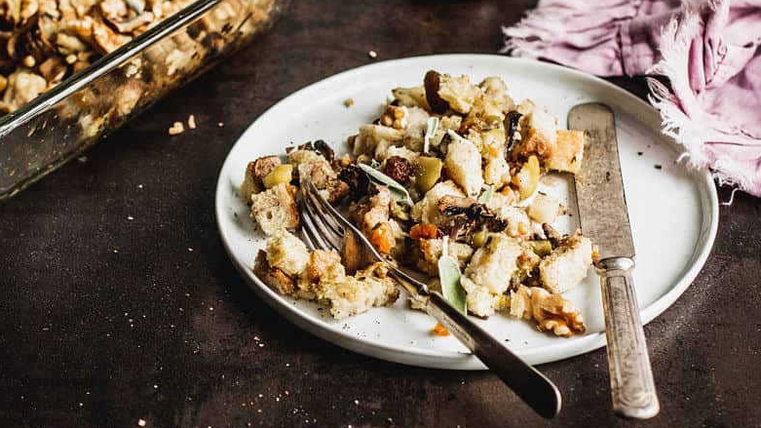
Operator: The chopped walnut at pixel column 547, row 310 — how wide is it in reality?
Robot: 1.7 centimetres.
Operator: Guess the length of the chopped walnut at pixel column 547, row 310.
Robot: 3.5 centimetres.
